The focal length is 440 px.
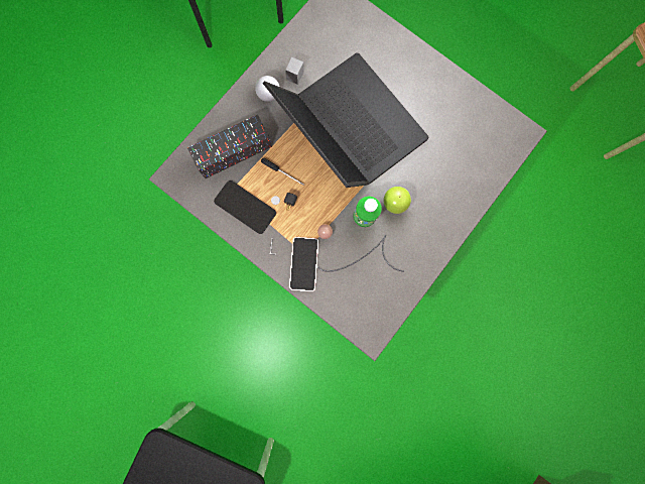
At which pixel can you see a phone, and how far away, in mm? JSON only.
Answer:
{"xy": [303, 264], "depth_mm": 1151}

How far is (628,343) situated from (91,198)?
258.4cm

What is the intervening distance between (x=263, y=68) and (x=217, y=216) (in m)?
0.446

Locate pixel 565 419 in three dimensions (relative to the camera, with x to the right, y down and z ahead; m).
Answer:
(1.089, 0.796, 1.949)

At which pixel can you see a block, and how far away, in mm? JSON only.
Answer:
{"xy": [294, 71], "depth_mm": 1184}

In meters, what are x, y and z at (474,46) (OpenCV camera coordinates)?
(0.769, -0.988, 2.207)

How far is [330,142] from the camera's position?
1.133m

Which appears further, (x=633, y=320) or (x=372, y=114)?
(x=633, y=320)

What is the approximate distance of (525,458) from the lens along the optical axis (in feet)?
6.300

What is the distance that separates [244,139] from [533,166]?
1.584 metres

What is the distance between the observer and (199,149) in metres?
1.122

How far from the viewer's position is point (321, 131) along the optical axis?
1144 millimetres

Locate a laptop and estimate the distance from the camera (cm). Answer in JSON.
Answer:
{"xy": [353, 121], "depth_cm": 120.9}

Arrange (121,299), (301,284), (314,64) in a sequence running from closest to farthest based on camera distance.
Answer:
(301,284) < (314,64) < (121,299)

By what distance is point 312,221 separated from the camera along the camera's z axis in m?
1.177

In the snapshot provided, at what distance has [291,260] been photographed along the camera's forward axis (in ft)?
3.780

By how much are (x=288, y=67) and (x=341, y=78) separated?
0.151m

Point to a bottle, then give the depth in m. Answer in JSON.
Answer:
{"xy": [367, 211], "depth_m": 1.070}

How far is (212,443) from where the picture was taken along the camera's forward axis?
1.898 metres

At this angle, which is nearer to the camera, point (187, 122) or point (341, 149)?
point (341, 149)

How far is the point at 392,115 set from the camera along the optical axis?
47.84 inches
